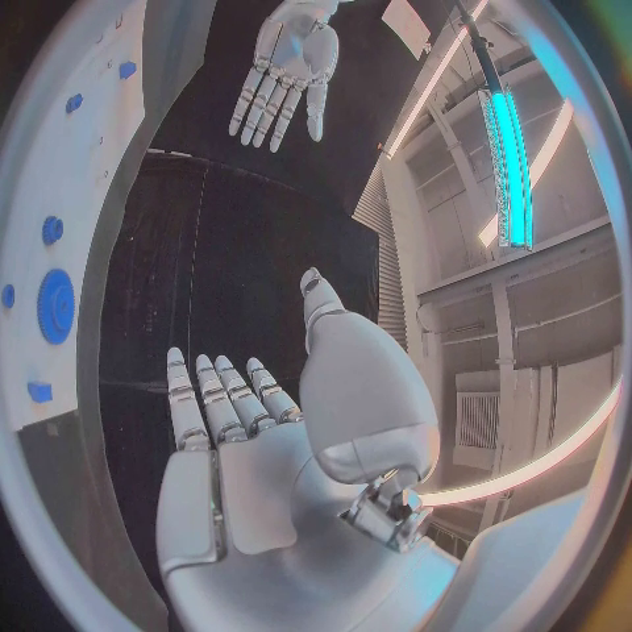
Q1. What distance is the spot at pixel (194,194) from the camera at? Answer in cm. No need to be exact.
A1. ~68 cm

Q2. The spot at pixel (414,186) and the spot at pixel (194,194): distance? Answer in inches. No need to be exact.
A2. ~112 in

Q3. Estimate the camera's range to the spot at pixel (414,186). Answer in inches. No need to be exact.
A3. ~86 in

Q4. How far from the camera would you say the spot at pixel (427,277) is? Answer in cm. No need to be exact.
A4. ~189 cm

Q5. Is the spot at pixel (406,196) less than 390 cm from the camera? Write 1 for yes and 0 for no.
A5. 1

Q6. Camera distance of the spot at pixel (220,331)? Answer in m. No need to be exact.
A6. ~0.74 m

